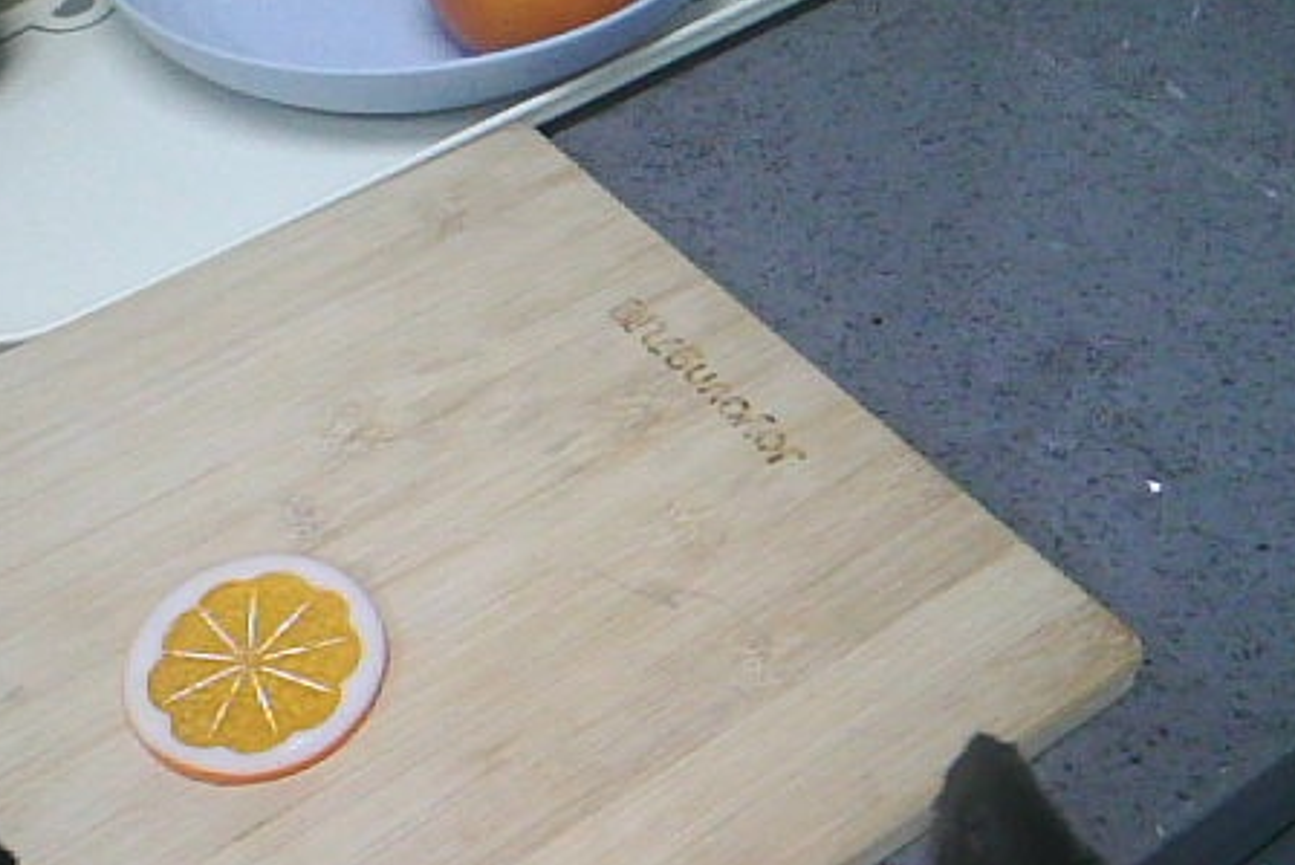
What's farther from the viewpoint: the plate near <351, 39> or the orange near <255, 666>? the plate
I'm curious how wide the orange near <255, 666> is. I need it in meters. It measures about 0.06 meters.
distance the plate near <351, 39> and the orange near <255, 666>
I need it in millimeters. 265 millimeters or so.
